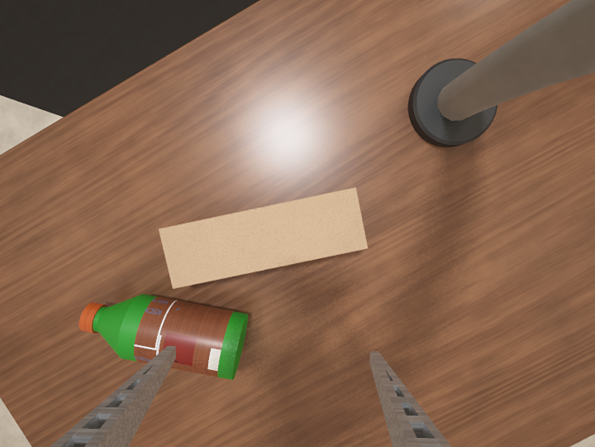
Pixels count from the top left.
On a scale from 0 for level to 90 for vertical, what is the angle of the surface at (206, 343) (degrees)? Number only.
19
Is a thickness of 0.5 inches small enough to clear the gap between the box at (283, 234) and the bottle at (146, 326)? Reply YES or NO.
YES
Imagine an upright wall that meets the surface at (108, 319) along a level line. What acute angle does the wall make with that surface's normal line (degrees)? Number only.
42
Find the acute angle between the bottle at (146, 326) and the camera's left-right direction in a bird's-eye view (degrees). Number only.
11
